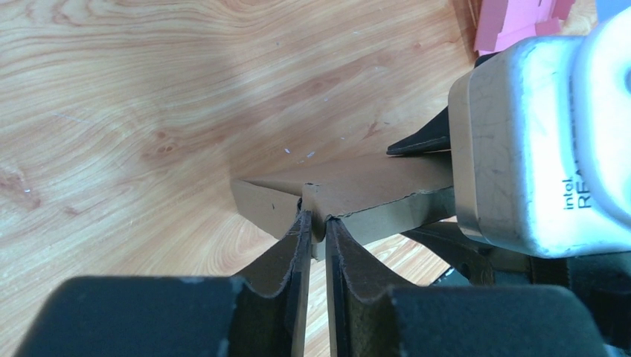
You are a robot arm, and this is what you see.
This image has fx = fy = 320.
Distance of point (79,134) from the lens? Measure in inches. Approx. 8.5in
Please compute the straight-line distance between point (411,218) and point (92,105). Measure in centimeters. Approx. 22.2cm
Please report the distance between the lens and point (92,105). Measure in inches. Approx. 8.6in
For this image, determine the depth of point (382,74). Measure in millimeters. Approx. 331mm
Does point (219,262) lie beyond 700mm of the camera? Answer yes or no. No
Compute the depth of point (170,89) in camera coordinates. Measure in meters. Approx. 0.240m
